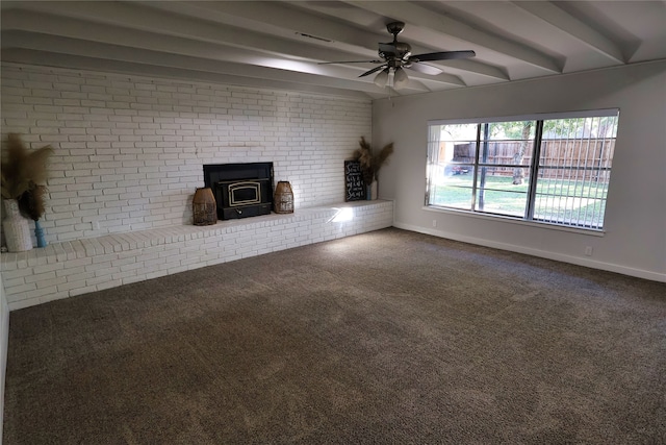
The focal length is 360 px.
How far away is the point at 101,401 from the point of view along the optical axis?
2252 mm

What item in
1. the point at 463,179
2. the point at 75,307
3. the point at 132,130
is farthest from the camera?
the point at 463,179

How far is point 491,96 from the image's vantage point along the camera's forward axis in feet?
17.2

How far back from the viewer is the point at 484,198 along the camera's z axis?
569 cm

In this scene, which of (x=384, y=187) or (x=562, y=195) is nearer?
(x=562, y=195)

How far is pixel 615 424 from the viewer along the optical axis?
6.65 ft

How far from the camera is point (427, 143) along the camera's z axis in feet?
20.1

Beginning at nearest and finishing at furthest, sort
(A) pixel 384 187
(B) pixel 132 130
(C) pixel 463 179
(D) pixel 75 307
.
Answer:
(D) pixel 75 307, (B) pixel 132 130, (C) pixel 463 179, (A) pixel 384 187

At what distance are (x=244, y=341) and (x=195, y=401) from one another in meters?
0.71

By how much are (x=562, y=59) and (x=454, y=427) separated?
435 cm

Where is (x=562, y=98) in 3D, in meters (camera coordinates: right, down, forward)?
(2.93, -1.58, 4.57)

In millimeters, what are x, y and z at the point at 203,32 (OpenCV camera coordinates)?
(-1100, -1607, 3031)

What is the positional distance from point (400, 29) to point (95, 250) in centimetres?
381

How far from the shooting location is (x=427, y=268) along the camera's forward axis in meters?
4.60

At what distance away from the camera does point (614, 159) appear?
14.0 ft

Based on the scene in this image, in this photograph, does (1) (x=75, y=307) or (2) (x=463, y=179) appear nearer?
(1) (x=75, y=307)

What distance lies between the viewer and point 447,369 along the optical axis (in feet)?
8.32

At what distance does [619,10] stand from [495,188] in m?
2.89

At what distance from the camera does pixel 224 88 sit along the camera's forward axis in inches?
200

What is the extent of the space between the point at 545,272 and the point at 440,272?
4.25 ft

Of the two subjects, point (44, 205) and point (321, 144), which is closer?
point (44, 205)

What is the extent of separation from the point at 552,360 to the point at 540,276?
1.90m

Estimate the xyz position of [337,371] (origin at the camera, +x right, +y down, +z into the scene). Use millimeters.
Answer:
(33, 1055, 2531)
